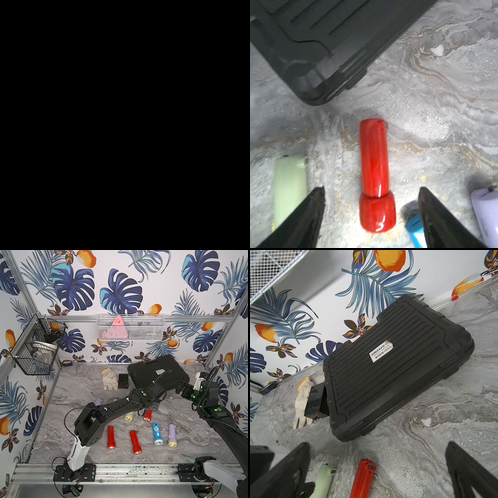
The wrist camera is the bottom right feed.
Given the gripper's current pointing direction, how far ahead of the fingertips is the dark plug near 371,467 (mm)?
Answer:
114
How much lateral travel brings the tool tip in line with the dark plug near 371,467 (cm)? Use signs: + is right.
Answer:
-1.6
